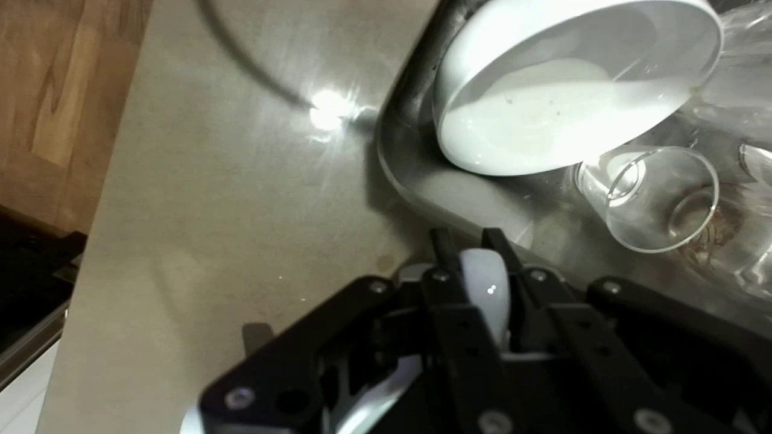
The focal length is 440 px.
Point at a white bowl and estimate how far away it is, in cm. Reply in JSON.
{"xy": [567, 73], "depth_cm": 26.6}
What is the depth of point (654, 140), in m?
0.325
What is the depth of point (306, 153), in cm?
18.5
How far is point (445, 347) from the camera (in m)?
0.091
